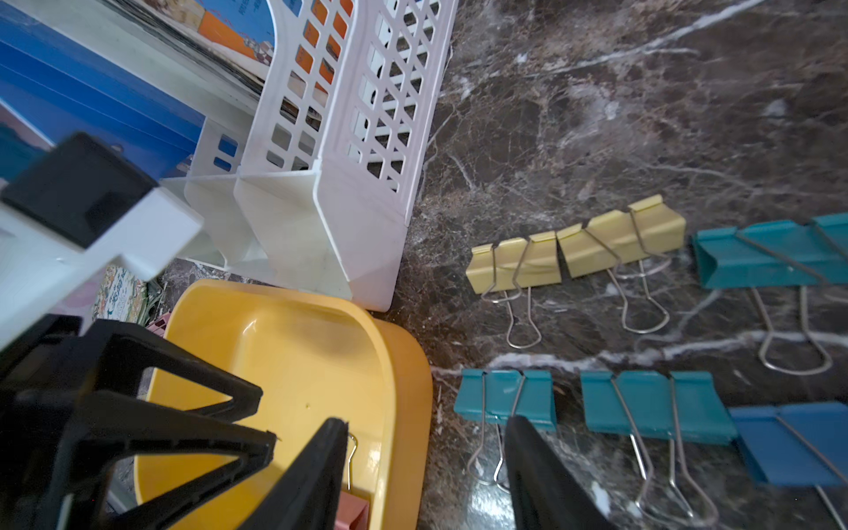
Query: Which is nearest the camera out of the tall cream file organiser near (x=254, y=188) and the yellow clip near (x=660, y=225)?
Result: The yellow clip.
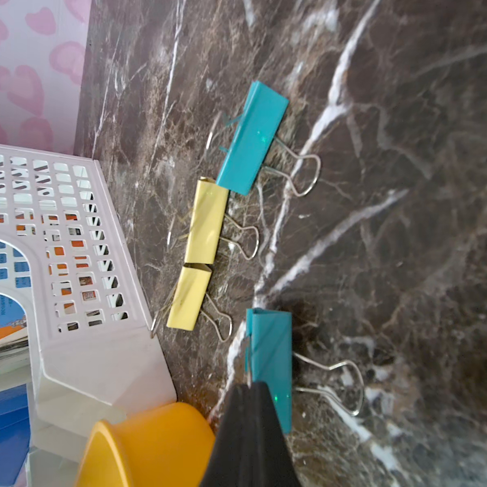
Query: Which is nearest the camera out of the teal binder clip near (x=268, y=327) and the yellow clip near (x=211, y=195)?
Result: The teal binder clip.
